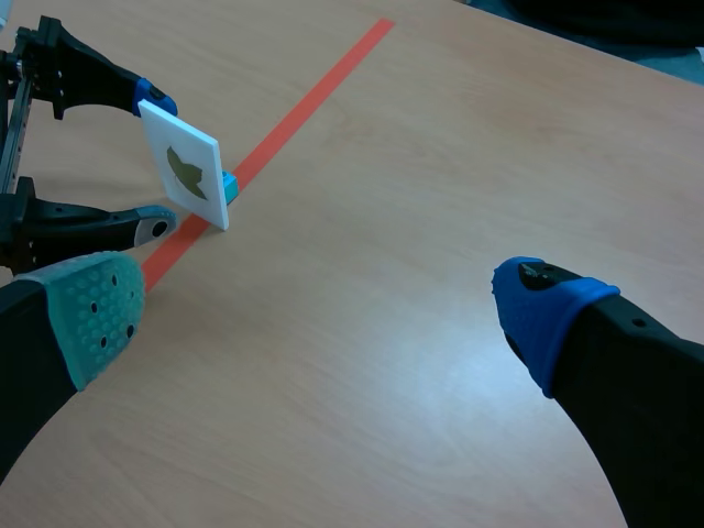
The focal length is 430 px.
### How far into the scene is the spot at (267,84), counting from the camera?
Roughly 44.2 cm

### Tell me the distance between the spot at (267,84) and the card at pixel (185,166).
Roughly 18.0 cm

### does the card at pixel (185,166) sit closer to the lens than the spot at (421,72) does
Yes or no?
Yes

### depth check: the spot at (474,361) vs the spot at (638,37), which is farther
The spot at (638,37)

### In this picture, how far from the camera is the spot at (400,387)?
Roughly 29.6 cm

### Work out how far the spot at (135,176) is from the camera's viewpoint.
Roughly 37.1 cm

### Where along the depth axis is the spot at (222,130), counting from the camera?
Roughly 40.5 cm

